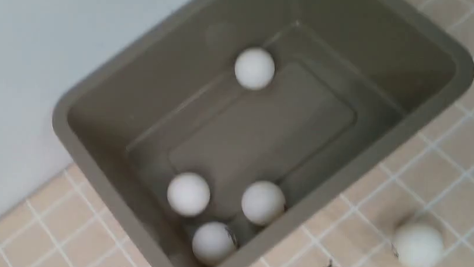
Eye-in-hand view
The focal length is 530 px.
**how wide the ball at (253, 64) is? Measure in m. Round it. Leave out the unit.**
0.04

